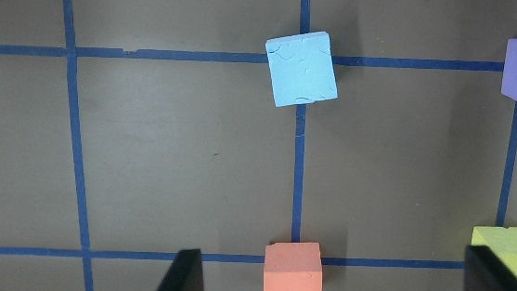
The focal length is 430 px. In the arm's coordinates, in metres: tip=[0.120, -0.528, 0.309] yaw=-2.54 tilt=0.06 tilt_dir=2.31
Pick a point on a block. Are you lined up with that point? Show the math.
Block: pixel (300, 59)
Spot straight below the gripper: (308, 106)
Gap right in the image ≈ -0.008 m
Gap up in the image ≈ 0.057 m
Image right, in the arm's axes = (cos(yaw), sin(yaw)) = (cos(-2.54), sin(-2.54)) = (-0.824, -0.566)
Image up, in the arm's axes = (-sin(yaw), cos(yaw)) = (0.566, -0.824)
Move = gap right × image right + gap up × image up = -0.008 × (-0.824, -0.566) + 0.057 × (0.566, -0.824) = (0.039, -0.042) m
New position = tip + move = (0.120, -0.528) + (0.039, -0.042) = (0.159, -0.570) m
Distance to move = √(0.039² + (-0.042)²) = 0.057 m
Lined up (within 0.02 m)? 0.057 ≥ 0.02, so no
